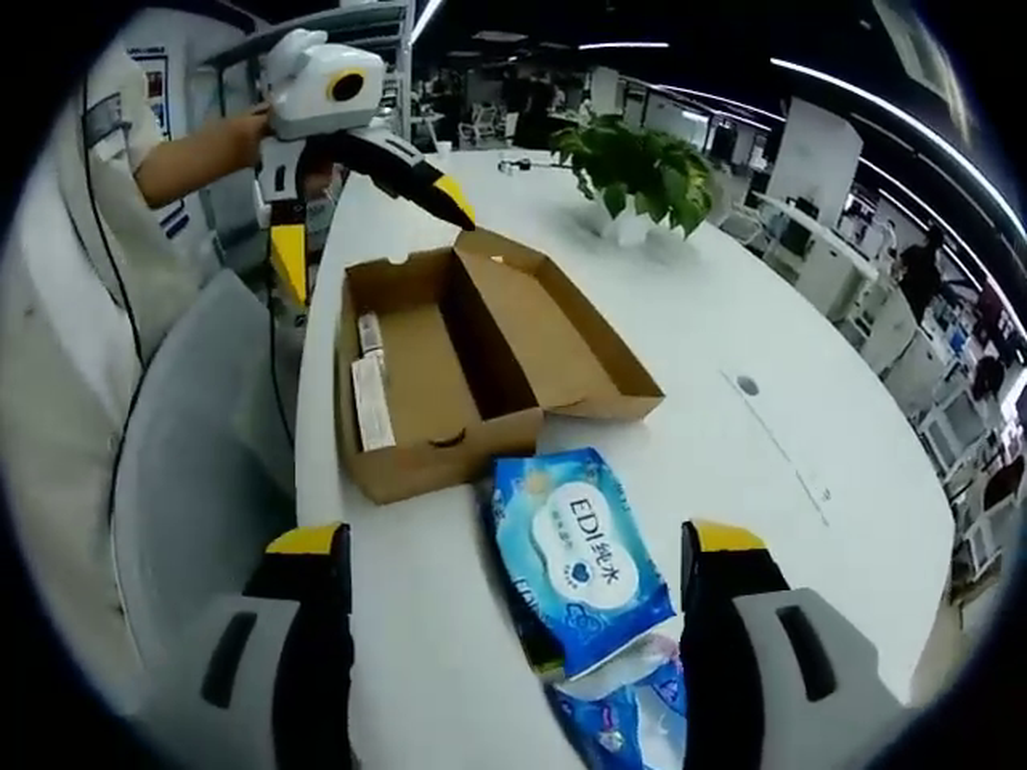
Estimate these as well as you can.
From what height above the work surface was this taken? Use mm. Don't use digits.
Two hundred ninety-four millimetres.
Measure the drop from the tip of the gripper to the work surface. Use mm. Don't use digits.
One hundred sixty-four millimetres.
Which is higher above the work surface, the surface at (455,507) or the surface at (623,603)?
The surface at (623,603).
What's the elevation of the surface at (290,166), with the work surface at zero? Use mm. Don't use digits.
Two hundred sixty-six millimetres.
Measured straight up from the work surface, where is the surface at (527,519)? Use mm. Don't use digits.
Forty-five millimetres.
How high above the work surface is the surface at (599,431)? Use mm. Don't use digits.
Zero millimetres.
